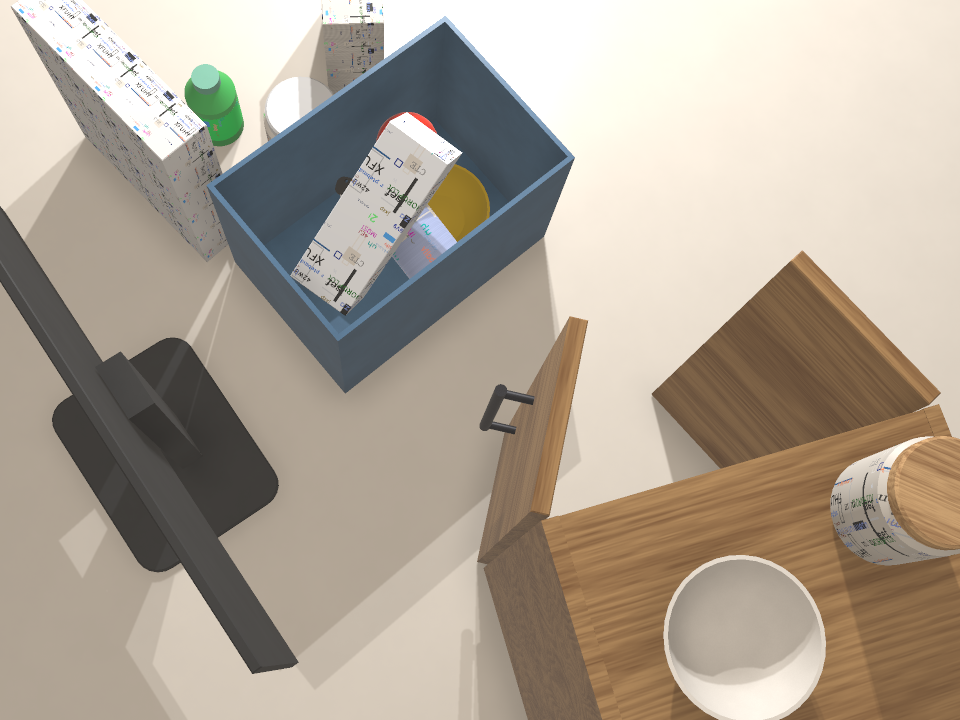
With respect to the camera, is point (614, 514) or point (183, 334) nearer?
point (614, 514)

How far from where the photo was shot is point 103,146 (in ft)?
4.093

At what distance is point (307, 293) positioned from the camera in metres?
1.281

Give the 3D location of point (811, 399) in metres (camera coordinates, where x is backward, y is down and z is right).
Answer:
(-0.975, 0.034, 0.288)

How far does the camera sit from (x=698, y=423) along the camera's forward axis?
122.9 centimetres

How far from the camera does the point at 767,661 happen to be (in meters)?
0.767

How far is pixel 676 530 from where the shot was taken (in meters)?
0.789

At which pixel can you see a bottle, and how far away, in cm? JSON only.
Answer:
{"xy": [215, 103], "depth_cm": 123.6}

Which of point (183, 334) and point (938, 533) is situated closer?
point (938, 533)

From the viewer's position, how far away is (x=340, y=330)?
127.3 centimetres

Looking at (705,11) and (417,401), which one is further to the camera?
(705,11)

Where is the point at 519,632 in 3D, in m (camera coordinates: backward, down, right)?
(-1.063, 0.258, 0.037)

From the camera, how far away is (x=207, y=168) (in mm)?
1100

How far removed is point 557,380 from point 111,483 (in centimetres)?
60.9

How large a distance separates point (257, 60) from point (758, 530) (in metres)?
0.872

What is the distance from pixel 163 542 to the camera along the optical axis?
1.191m

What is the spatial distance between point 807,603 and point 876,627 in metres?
0.068

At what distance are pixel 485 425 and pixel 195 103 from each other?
19.52 inches
